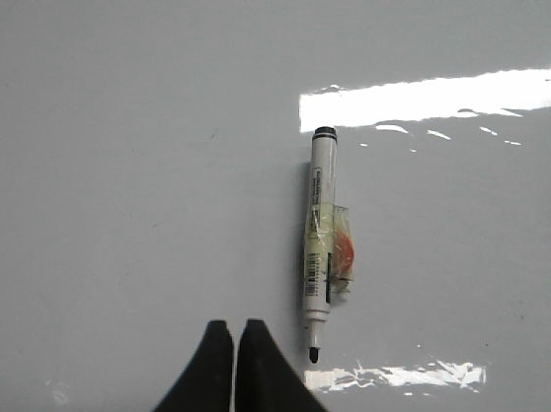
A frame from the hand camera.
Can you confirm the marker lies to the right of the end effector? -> Yes.
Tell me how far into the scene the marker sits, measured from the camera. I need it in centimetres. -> 26.9 cm.
